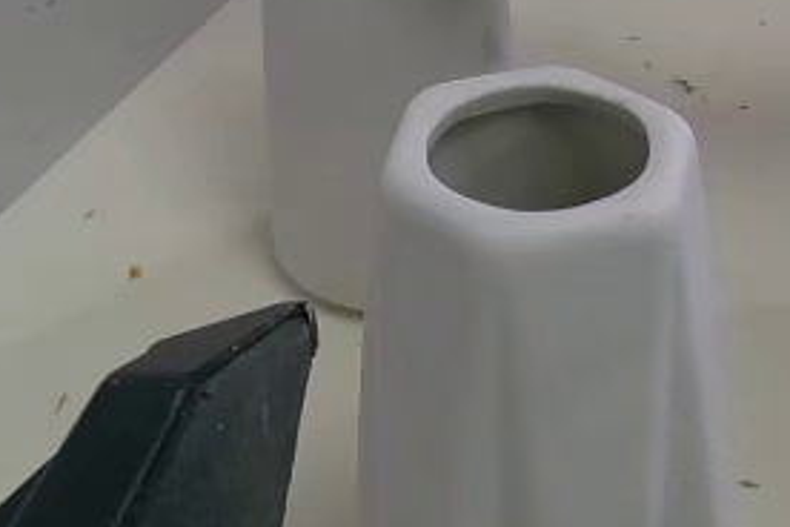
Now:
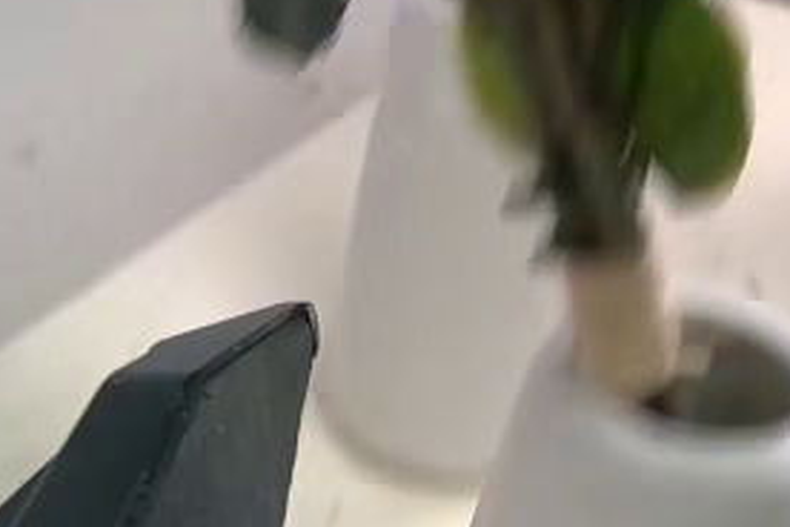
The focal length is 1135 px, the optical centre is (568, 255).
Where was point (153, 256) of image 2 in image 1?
[84, 149]
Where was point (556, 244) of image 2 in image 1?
moved
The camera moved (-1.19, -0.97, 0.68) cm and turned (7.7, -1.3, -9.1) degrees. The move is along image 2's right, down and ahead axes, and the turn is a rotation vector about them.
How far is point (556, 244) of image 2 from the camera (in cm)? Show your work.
In image 1: it moved, so can't triangulate
Depth by eye ≈ 12.9 cm
